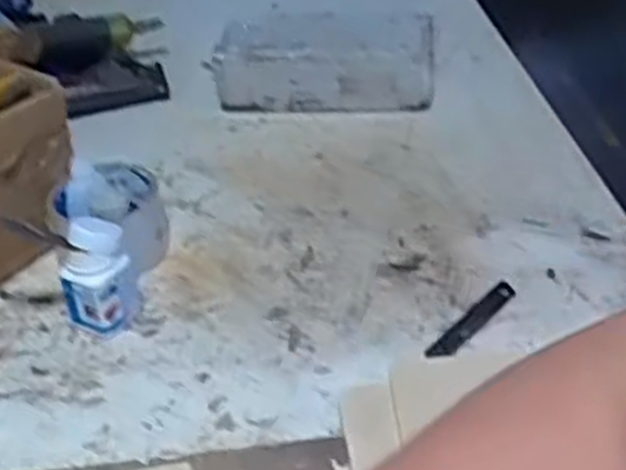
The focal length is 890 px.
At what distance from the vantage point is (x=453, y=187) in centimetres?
75.6

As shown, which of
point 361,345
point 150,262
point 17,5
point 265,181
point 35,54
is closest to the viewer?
point 361,345

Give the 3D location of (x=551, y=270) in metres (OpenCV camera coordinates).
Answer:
(0.173, 0.026, 0.654)

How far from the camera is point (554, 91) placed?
252.5cm

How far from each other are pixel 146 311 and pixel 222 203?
14.9 centimetres

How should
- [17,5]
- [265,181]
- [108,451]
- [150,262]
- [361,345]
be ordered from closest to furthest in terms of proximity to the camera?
[108,451], [361,345], [150,262], [265,181], [17,5]

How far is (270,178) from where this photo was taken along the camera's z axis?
0.791 metres

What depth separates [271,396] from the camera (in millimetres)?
573

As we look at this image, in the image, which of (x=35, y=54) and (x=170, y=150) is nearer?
(x=170, y=150)

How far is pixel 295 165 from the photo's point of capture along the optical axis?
0.801 meters

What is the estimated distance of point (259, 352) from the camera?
61.0 centimetres

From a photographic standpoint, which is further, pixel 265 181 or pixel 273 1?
pixel 273 1

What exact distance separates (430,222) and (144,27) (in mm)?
465

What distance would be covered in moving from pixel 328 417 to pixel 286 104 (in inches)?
16.30

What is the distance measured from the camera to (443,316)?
2.036 ft

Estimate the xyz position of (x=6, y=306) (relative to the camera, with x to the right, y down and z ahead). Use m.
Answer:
(-0.231, 0.054, 0.667)

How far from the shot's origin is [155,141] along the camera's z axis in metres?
0.836

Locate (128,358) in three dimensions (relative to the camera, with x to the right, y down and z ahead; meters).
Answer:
(-0.127, 0.085, 0.611)

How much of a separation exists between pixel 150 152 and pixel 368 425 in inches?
16.68

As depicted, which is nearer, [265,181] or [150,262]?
[150,262]

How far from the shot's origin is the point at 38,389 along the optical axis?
0.590 m

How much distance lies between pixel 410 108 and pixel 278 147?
5.29 inches

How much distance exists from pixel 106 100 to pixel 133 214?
258 mm
